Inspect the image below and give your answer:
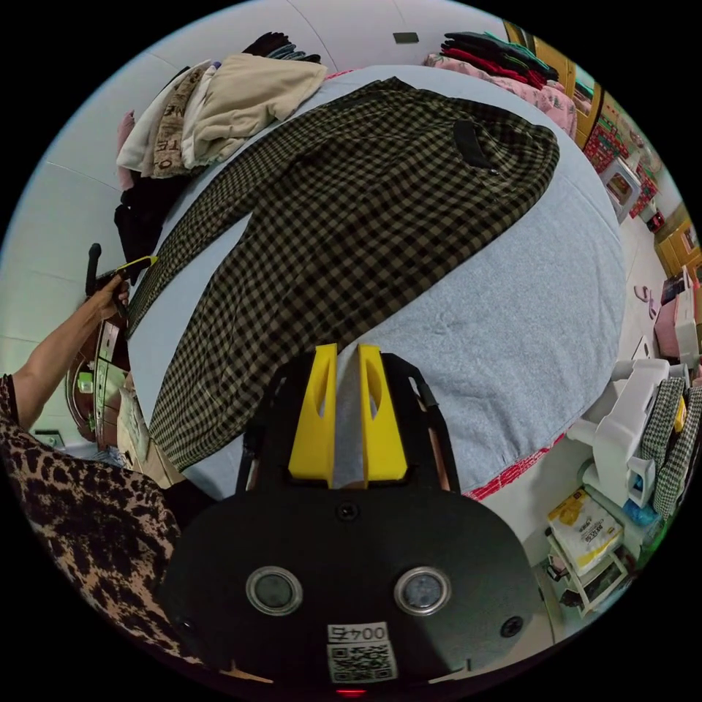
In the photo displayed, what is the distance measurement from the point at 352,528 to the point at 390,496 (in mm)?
13

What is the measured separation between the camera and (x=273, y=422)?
0.08 metres

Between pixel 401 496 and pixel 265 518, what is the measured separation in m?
0.04

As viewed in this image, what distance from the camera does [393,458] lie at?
0.06m

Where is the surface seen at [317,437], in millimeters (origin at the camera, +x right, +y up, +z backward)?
(-12, -30, -71)

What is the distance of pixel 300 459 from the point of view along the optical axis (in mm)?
64

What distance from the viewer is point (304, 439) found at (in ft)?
0.23

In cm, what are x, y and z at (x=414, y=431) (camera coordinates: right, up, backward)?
(2.4, -2.8, -7.2)

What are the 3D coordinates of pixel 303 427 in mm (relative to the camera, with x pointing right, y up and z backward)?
(-18, -27, -74)

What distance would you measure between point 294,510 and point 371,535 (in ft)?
0.07

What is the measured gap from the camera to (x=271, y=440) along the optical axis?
0.07 meters

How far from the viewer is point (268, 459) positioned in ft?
0.21

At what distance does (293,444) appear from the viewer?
68mm

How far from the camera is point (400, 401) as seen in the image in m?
0.09

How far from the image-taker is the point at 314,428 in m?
0.07

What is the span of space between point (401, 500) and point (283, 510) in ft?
0.10

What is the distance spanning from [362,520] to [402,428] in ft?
0.13

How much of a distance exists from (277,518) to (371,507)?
0.03 m
